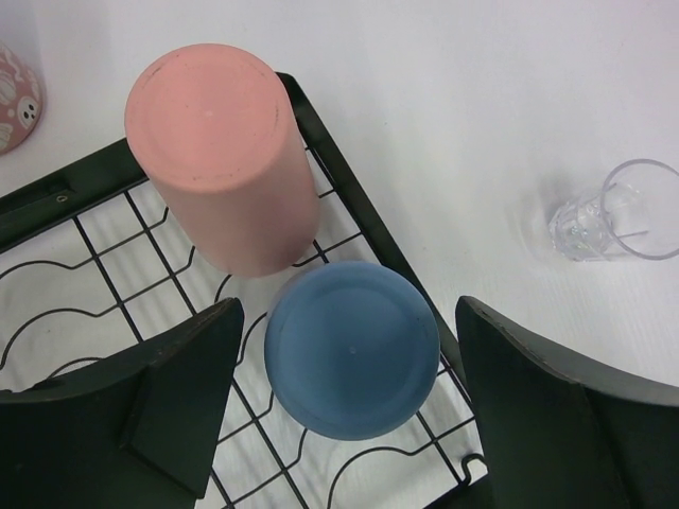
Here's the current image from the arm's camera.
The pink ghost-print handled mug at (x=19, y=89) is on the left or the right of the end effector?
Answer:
Left.
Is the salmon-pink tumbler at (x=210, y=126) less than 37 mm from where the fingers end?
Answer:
No.
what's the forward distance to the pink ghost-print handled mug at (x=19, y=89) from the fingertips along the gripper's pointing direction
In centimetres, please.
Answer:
Approximately 17.7 cm.
